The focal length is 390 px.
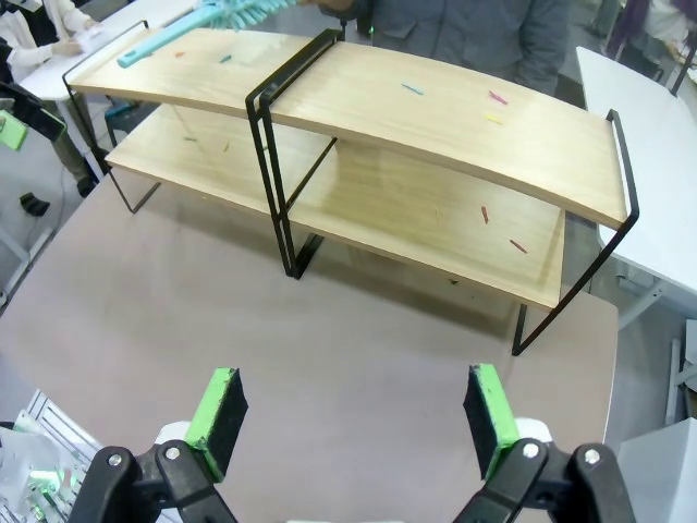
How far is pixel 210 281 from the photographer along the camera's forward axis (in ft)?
2.225

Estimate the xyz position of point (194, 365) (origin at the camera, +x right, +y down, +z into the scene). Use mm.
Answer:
(-252, 156, 596)

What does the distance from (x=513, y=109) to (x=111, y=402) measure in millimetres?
734

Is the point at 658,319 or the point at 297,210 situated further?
the point at 658,319

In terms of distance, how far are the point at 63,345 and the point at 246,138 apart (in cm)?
52.5

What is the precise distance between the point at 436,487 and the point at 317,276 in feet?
1.299

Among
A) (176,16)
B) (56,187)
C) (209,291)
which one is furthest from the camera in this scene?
(56,187)

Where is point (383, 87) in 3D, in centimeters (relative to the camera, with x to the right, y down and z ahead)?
(4.0, -20.8, 41.9)

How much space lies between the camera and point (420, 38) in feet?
2.381

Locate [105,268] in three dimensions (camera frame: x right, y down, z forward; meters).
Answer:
(-0.495, -0.002, 0.695)

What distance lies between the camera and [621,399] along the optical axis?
1.243m

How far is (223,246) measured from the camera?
0.717m

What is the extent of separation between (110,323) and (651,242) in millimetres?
1162

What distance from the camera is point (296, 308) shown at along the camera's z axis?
0.650 metres

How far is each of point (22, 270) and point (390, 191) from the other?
7.047 ft

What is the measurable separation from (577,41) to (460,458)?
3.590 m

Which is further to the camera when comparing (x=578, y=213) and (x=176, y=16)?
(x=176, y=16)

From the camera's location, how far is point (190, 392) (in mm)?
571

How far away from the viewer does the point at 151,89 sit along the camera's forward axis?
44.0cm

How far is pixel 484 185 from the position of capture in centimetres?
58.2

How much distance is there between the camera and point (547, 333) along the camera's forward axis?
0.616 metres

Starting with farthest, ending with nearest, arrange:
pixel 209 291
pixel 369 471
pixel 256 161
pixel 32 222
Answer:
1. pixel 32 222
2. pixel 209 291
3. pixel 256 161
4. pixel 369 471

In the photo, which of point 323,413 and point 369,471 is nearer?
point 369,471
